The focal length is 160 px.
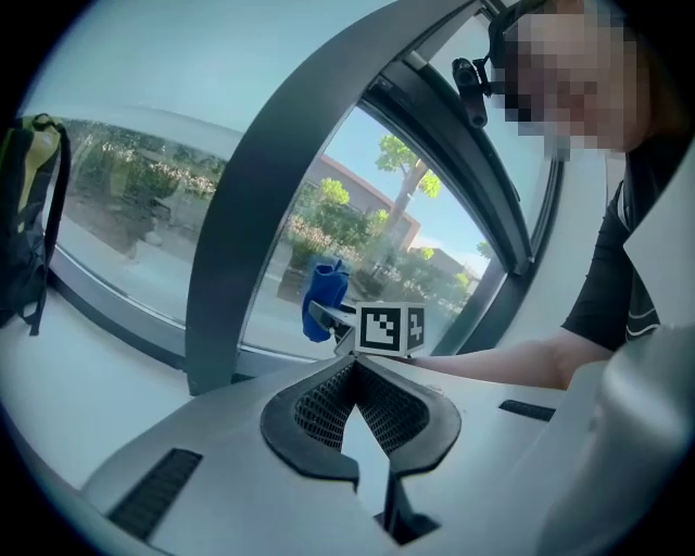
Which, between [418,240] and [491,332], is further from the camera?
[491,332]

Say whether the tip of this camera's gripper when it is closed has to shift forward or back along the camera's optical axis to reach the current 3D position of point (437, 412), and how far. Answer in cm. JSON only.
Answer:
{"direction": "back", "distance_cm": 6.2}

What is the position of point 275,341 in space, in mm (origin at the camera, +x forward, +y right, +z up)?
(429, -221, -187)

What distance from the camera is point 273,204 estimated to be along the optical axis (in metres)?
0.153

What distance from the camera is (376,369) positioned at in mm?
86

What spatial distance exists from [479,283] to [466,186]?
0.498 m

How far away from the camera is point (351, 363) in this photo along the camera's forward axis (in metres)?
0.096

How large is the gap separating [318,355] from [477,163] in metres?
0.692

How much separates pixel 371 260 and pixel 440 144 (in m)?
0.302

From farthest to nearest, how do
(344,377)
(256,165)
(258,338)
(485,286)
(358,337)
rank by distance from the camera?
(485,286), (258,338), (358,337), (256,165), (344,377)

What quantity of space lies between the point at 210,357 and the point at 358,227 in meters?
0.374

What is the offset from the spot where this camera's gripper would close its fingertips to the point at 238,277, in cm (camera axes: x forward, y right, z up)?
(5.7, -13.9, 5.3)

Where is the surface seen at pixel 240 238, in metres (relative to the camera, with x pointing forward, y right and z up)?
(0.153, -0.119, 0.041)

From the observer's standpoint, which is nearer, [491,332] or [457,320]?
[491,332]

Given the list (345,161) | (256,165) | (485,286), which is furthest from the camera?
(485,286)

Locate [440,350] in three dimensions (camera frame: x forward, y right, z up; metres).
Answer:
(0.757, 0.459, -0.384)

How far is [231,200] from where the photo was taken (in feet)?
0.445

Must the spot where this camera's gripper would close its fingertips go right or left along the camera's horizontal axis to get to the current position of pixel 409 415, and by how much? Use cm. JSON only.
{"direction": "right", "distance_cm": 1.8}

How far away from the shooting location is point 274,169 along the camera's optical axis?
139mm

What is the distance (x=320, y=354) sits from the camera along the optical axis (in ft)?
1.701

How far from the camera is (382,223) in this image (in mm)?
378

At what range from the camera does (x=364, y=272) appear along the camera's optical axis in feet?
1.385

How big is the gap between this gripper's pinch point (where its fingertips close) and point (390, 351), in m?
0.086

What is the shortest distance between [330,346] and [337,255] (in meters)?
0.312

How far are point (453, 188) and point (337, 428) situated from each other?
502mm

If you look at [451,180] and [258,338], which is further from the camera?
[258,338]

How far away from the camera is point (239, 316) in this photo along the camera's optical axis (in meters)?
0.183
